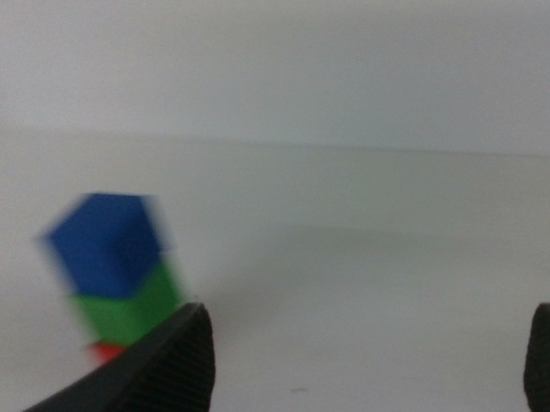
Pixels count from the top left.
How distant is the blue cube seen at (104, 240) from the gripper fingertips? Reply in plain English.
Straight-line range from the fingertips to the blue cube seen at (104, 240): 25.9 cm.
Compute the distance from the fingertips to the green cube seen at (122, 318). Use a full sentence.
Distance from the claw tips to the green cube seen at (122, 318) is estimated at 29.2 cm.
